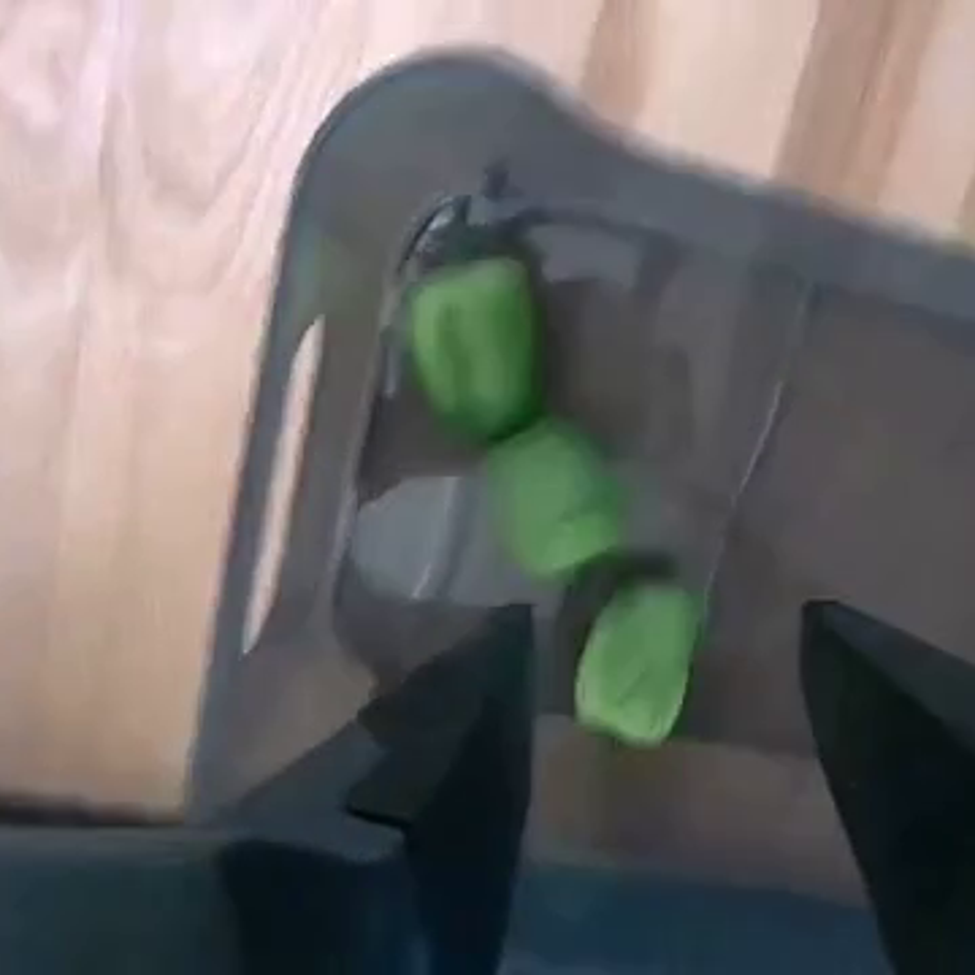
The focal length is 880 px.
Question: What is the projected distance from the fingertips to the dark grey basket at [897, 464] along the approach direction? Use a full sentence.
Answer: The forward distance from the fingertips along the tool axis to the dark grey basket at [897, 464] is 113 mm.

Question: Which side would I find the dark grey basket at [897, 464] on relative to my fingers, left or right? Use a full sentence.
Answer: The dark grey basket at [897, 464] lies to the gripper's right.

